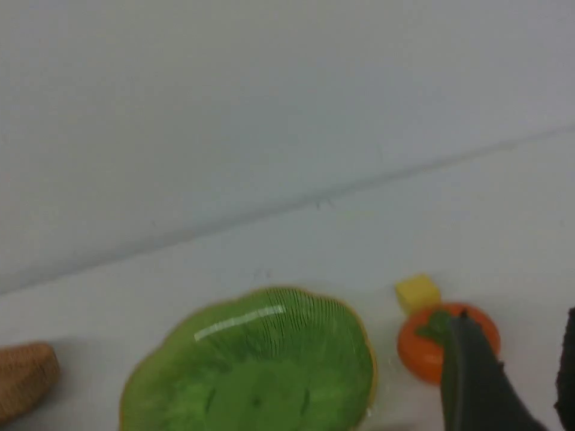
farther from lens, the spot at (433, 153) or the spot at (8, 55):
spot at (433, 153)
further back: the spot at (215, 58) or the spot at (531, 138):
spot at (531, 138)
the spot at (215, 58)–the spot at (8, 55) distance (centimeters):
18.5
